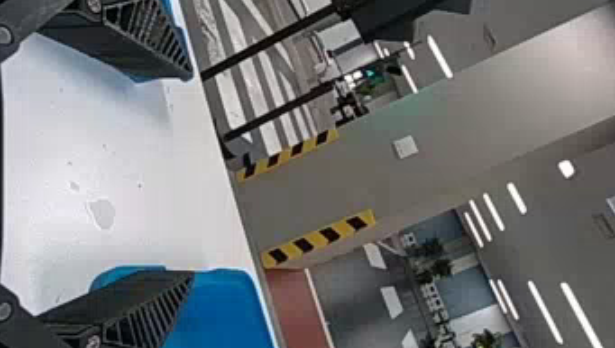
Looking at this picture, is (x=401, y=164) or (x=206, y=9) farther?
(x=206, y=9)

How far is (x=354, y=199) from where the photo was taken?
2.50 meters

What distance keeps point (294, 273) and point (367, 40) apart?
189.4 cm

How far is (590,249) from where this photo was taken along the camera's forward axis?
4.15m

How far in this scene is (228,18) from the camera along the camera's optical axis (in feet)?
14.98

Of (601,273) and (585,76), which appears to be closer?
(585,76)

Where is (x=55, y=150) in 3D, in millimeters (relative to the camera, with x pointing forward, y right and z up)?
(392, -244, 23)

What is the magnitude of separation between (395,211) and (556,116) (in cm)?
110.4

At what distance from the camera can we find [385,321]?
5861 millimetres

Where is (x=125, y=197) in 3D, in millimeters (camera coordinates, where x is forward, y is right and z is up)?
(455, -205, -27)

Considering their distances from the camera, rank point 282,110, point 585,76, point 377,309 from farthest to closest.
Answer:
point 377,309 > point 282,110 > point 585,76

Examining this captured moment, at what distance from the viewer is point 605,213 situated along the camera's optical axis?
3.50 m

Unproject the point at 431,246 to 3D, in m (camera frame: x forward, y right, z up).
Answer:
(10.989, 3.558, -2.060)

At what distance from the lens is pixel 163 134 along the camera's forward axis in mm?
593

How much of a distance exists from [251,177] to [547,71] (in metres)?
2.04

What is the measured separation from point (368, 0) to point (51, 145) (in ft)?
6.40

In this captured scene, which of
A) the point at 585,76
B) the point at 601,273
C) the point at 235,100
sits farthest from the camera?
the point at 601,273

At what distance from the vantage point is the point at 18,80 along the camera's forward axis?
0.39 meters

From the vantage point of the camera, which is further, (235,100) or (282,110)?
(235,100)

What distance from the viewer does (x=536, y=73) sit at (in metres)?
2.33

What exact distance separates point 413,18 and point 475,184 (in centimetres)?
112.8

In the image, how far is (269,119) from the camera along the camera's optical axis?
2821 millimetres

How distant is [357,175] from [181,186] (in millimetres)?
2015
